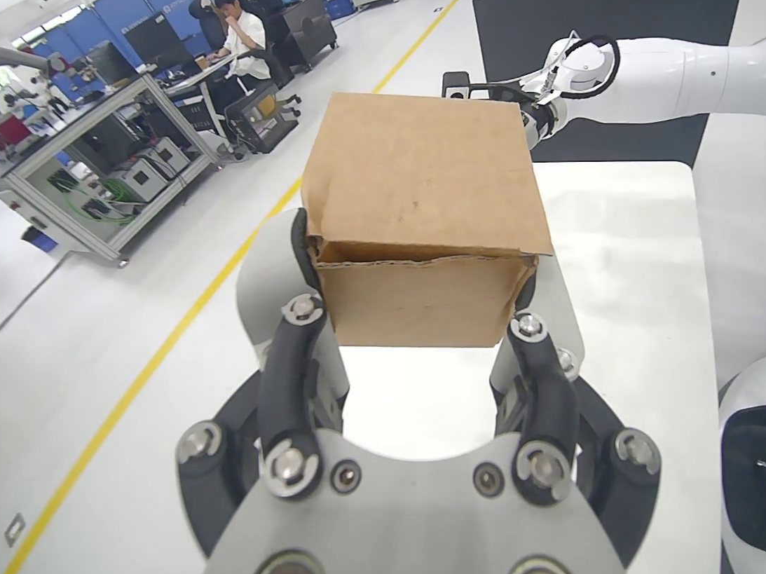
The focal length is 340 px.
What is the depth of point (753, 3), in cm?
221.9
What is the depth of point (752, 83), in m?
0.367
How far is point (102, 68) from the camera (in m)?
2.763
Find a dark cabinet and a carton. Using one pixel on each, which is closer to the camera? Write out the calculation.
Dark cabinet: at (610, 10), depth ≈ 94.1 cm
Carton: at (428, 198), depth ≈ 10.3 cm
Compare the depths: 10.3 < 94.1
Answer: carton
